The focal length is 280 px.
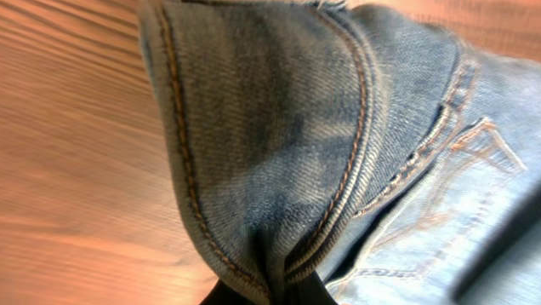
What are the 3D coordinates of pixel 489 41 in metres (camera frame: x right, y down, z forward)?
(0.137, -0.070, 0.171)

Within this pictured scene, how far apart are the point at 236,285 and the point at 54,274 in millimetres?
254

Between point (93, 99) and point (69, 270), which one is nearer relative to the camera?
point (93, 99)

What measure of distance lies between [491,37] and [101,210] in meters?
0.291

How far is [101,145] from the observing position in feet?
0.616

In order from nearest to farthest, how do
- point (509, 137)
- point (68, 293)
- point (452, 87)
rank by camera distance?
point (452, 87) < point (509, 137) < point (68, 293)

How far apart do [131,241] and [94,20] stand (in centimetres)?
16.0

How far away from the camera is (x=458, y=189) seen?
7.51 inches

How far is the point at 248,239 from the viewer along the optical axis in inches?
2.89

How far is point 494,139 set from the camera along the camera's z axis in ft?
0.577

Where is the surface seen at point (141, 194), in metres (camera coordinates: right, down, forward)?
(-0.095, 0.031, 0.204)

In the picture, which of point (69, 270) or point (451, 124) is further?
point (69, 270)

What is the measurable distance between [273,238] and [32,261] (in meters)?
0.255

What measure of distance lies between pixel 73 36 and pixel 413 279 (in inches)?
12.46

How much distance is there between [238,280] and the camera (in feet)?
0.209

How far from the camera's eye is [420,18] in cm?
16.4

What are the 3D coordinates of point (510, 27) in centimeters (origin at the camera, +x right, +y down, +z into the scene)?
(14.8, -7.7, 16.8)

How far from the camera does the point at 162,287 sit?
0.241 m

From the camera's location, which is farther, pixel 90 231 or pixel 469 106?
pixel 90 231

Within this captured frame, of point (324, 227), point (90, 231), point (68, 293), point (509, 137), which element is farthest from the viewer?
point (68, 293)

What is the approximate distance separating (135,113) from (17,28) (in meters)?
0.077

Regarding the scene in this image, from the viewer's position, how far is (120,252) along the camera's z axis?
0.735 ft

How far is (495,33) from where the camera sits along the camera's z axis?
169 mm
